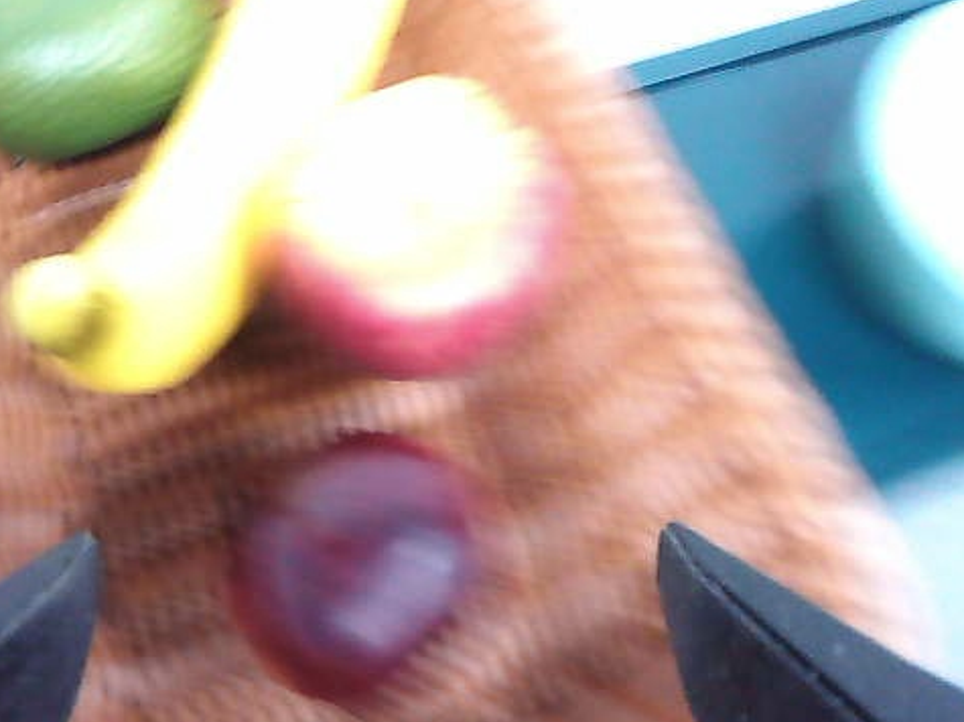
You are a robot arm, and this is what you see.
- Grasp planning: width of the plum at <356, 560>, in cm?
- 5.5 cm
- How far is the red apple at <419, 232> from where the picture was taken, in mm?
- 205 mm
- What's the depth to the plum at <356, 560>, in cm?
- 18.5 cm
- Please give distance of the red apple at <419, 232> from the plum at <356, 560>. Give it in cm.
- 7.3 cm
